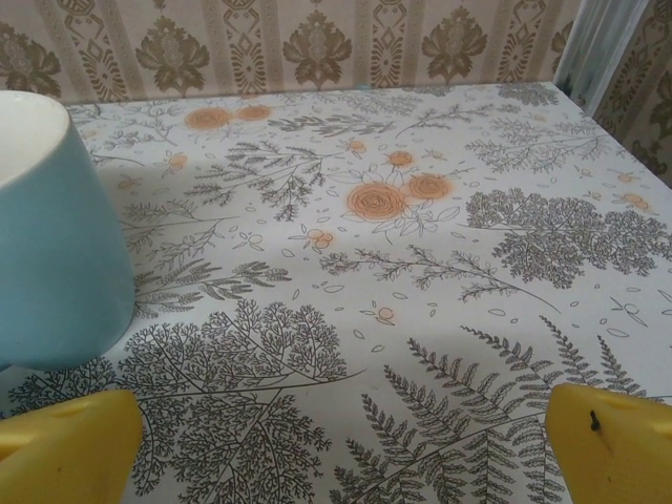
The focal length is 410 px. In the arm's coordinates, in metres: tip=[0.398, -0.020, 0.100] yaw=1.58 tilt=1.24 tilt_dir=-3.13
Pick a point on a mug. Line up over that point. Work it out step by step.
Mug: pixel (66, 268)
Going straight down, the gripper lands: below the image
Offset right in the image ~ -0.103 m
Offset up in the image ~ 0.065 m
Image right, in the arm's axes = (cos(yaw), sin(yaw)) = (cos(1.58), sin(1.58)) = (-0.009, 1.000)
Image up, in the arm's axes = (-sin(yaw), cos(yaw)) = (-1.000, -0.009)
Move = offset right * image right + offset up * image up = -0.103 * (-0.009, 1.000) + 0.065 * (-1.000, -0.009) = (-0.064, -0.104) m
New position = tip + move = (0.398, -0.020) + (-0.064, -0.104) = (0.334, -0.124) m
Distance to move = sqrt((-0.064)**2 + (-0.104)**2) = 0.122 m
Lined up before the move (within 0.02 m)? 0.122 >= 0.02, so no
